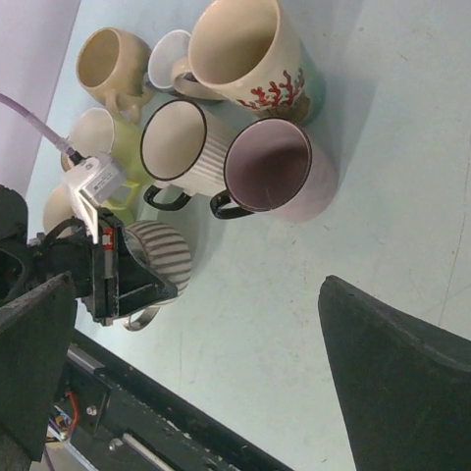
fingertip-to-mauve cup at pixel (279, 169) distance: 325 mm
